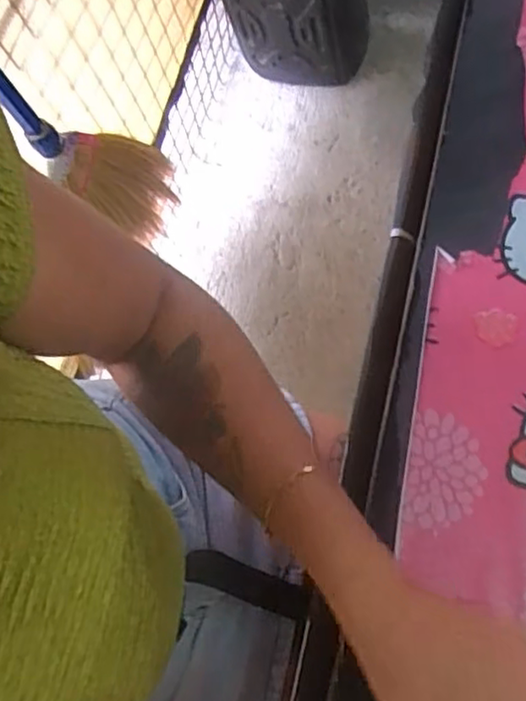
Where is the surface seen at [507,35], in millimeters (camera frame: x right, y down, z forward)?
(194, -249, 483)

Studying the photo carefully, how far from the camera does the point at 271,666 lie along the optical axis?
518 millimetres

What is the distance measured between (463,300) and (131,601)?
0.264m

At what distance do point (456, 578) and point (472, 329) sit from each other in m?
0.150

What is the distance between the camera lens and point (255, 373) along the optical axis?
0.379 meters

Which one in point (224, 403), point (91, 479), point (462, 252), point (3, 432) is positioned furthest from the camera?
point (462, 252)

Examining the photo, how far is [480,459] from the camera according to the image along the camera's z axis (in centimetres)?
38.8

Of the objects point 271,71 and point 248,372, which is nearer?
point 248,372

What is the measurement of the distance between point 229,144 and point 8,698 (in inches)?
58.40

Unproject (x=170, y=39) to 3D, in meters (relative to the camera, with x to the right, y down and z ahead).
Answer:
(-0.185, -0.628, 1.272)

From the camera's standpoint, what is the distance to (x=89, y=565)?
251 millimetres

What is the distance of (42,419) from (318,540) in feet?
0.483

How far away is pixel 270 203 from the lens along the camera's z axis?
1489 mm

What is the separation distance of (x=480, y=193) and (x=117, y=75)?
0.860 meters

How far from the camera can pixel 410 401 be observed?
405mm

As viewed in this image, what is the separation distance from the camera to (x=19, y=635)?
0.229 meters

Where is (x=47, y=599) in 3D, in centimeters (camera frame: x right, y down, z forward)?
(-7.3, 8.4, 23.6)

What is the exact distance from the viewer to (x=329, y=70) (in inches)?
58.10

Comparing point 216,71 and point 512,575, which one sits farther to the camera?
point 216,71

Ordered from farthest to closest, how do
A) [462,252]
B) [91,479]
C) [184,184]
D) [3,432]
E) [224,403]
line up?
1. [184,184]
2. [462,252]
3. [224,403]
4. [91,479]
5. [3,432]

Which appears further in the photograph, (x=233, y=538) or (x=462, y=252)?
(x=233, y=538)

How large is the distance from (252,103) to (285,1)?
1.049 ft

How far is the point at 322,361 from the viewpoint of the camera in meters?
1.443
